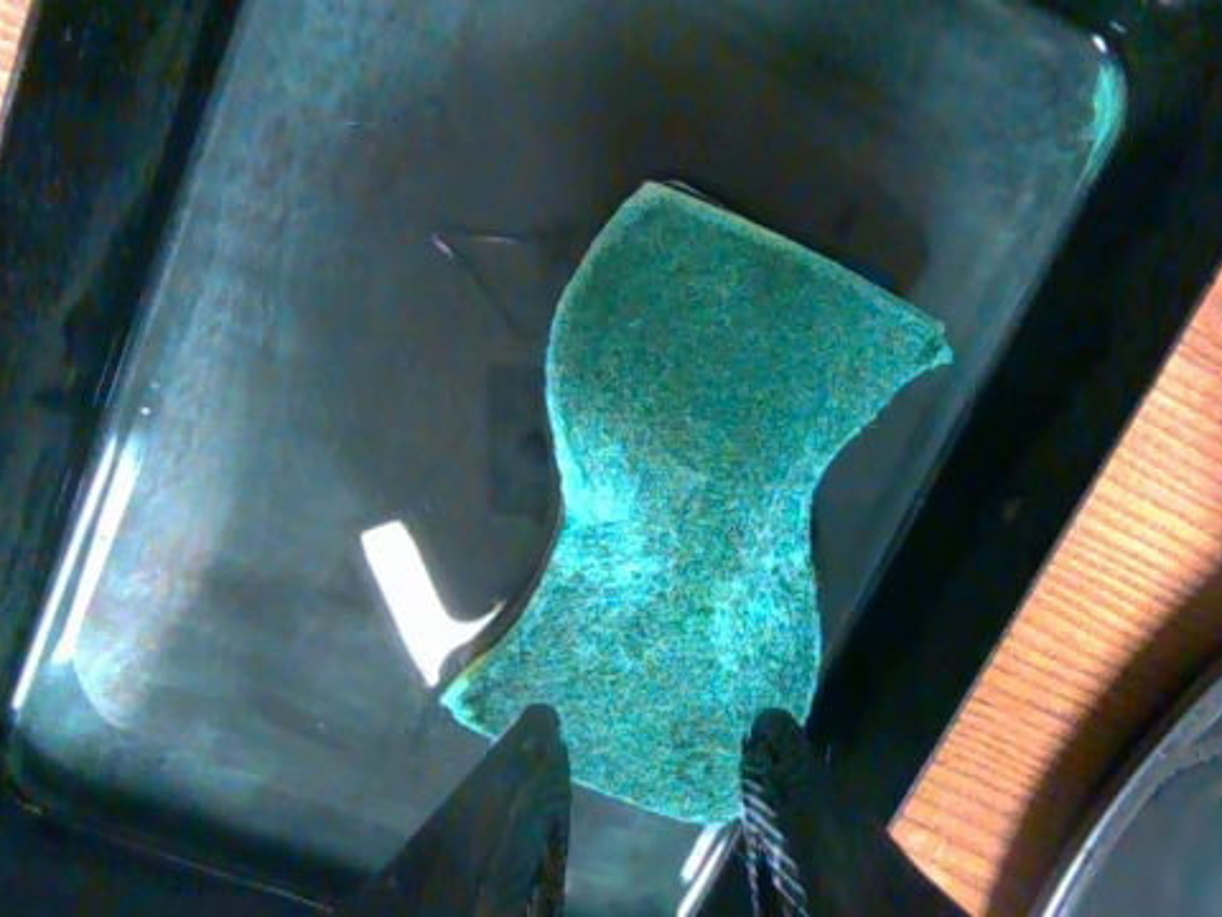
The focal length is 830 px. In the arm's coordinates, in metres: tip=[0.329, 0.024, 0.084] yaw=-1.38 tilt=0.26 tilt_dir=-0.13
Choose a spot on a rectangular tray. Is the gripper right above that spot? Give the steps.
Rectangular tray: pixel (217, 383)
Spot straight below the gripper: (620, 548)
Gap right in the image ≈ -0.085 m
Gap up in the image ≈ 0.031 m
Image right, in the arm's axes = (cos(yaw), sin(yaw)) = (cos(-1.38), sin(-1.38)) = (0.190, -0.982)
Image up, in the arm's axes = (-sin(yaw), cos(yaw)) = (0.982, 0.190)
Move = gap right * image right + gap up * image up = -0.085 * (0.190, -0.982) + 0.031 * (0.982, 0.190) = (0.014, 0.089) m
Goal = tip + move = (0.329, 0.024) + (0.014, 0.089) = (0.343, 0.113) m
Length of the move = sqrt(0.014^2 + 0.089^2) = 0.090 m
Lined up (within 0.02 m)? 0.090 >= 0.02, so no
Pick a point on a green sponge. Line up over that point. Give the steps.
Green sponge: pixel (688, 485)
Spot straight below the gripper: (620, 548)
Gap right in the image ≈ 0.014 m
Gap up in the image ≈ 0.014 m
Image right, in the arm's axes = (cos(yaw), sin(yaw)) = (cos(-1.38), sin(-1.38)) = (0.190, -0.982)
Image up, in the arm's axes = (-sin(yaw), cos(yaw)) = (0.982, 0.190)
Move = gap right * image right + gap up * image up = 0.014 * (0.190, -0.982) + 0.014 * (0.982, 0.190) = (0.016, -0.011) m
Goal = tip + move = (0.329, 0.024) + (0.016, -0.011) = (0.345, 0.013) m
Length of the move = sqrt(0.016^2 + (-0.011)^2) = 0.019 m
Lined up before moving (within 0.02 m)? 0.019 < 0.02, so yes
